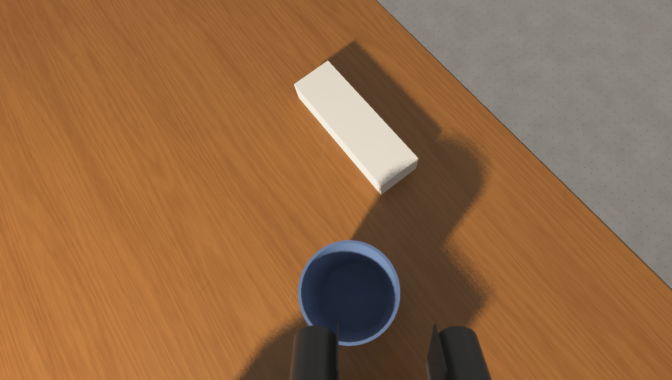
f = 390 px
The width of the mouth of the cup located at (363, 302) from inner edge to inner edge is 4.5 cm.
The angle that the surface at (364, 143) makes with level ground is 0 deg.
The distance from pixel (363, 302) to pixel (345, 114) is 11.5 cm.
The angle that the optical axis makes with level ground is 71 deg.
